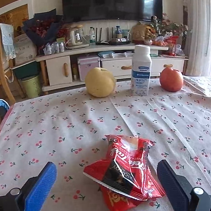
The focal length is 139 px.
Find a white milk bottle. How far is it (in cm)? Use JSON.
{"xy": [140, 69], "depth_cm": 32.1}
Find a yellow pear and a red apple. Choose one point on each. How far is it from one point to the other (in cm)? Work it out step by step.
Yellow pear: at (100, 84), depth ≈ 33.0 cm
Red apple: at (171, 79), depth ≈ 35.7 cm
Gap in the image plane ≈ 20.7 cm
Depth gap = 35.7 - 33.0 = 2.7 cm
Total distance = √(gap in the image plane² + depth gap²) = √(20.7² + 2.7²) = 20.9 cm
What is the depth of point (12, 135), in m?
0.261
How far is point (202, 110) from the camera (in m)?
0.302
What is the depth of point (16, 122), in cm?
29.8
